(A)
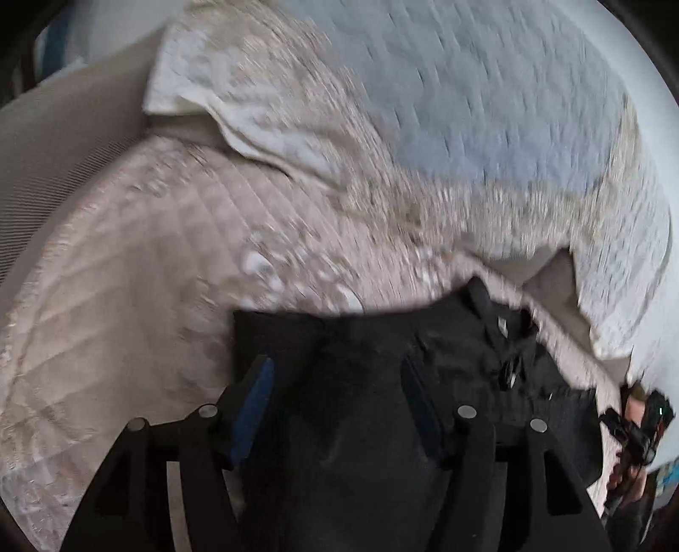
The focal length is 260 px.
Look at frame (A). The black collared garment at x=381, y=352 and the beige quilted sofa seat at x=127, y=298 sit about 0.191 metres from each other.
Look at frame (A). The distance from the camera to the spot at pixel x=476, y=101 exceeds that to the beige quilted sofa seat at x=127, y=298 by 0.065 metres.
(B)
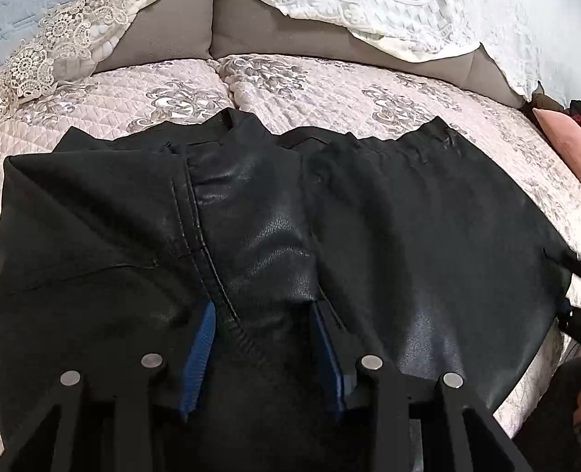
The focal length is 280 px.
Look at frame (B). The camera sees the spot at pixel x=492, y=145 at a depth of 0.407 metres.
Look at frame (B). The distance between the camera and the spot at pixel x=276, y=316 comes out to 0.117 metres.
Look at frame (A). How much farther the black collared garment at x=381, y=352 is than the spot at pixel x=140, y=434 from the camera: 0.130 metres.
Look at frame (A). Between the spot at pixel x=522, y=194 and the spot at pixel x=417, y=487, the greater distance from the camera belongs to the spot at pixel x=522, y=194.
